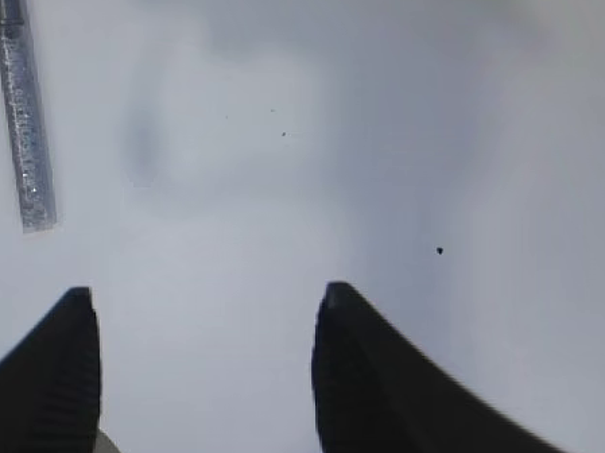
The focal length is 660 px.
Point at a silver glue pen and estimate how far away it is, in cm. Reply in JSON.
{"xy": [19, 91], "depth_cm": 30.8}
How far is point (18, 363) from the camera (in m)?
0.09
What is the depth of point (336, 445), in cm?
10.5
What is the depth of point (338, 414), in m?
0.10
